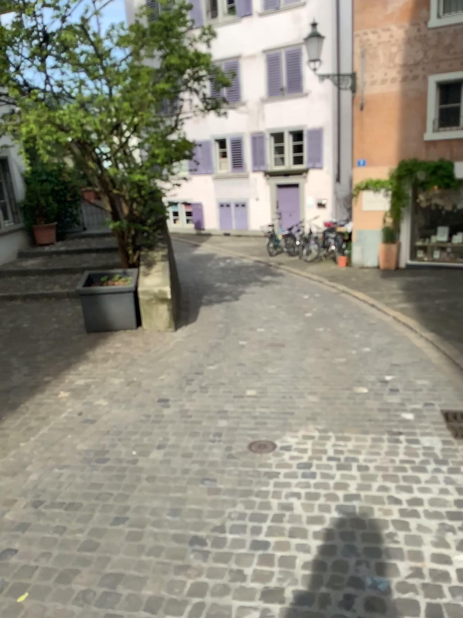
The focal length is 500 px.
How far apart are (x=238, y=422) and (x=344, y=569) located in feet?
5.18

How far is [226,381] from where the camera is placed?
14.7 feet

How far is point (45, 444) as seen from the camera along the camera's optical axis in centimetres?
342

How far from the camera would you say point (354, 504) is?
2.54 meters

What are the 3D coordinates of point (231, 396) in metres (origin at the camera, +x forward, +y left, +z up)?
(4.12, -0.01, -0.76)

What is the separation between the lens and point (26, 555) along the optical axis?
230cm

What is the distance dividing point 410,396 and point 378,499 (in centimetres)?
152

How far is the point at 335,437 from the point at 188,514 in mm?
1183

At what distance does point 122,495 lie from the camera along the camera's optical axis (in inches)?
108

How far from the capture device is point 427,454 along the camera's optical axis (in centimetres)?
300

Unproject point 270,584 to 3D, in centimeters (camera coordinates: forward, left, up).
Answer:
(205, -16, -114)

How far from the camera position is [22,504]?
271cm

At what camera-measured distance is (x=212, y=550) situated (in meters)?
2.27

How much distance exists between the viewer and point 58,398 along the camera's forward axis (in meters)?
4.24

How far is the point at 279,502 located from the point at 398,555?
2.11 feet

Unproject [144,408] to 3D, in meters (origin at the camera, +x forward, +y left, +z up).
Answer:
(3.94, 0.67, -0.83)

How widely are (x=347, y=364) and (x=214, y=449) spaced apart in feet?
6.58
